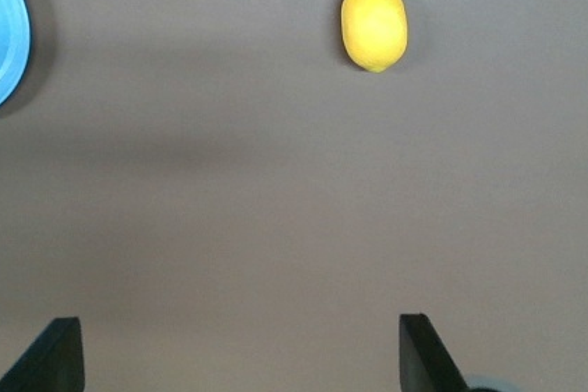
**Does the end effector need a leftward or rightward shift to align with the lemon?**
right

**In the wrist cam view, is the lemon up or down from where the gripper points, and by how much in metres? Leave out the unit. Positive means up.**
+0.12

**How far from the camera would you say the lemon is in metres? Leave out the unit.**
0.49

